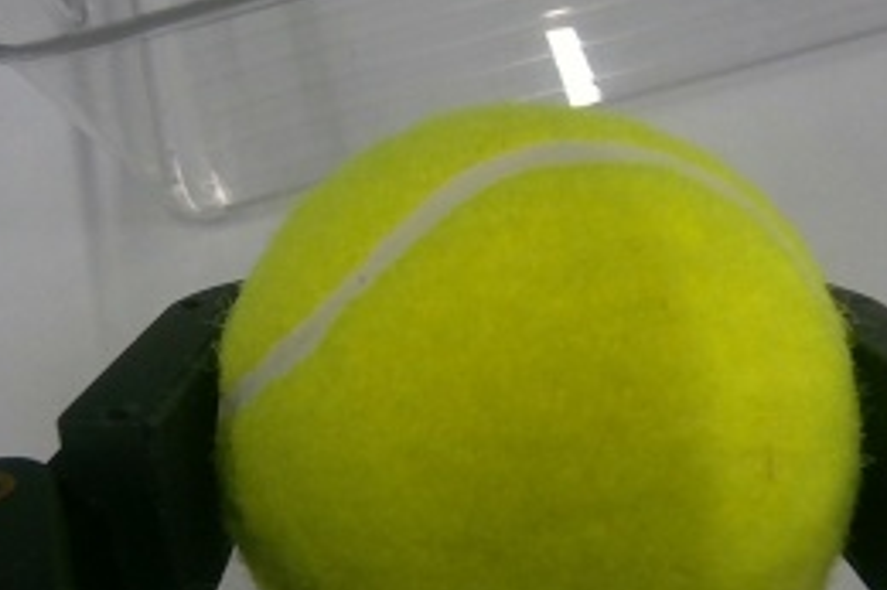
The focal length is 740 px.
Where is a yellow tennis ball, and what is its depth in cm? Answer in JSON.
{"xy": [540, 438], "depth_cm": 6.6}
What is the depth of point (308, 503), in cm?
7.0
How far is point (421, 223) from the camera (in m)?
0.071
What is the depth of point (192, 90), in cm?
20.6
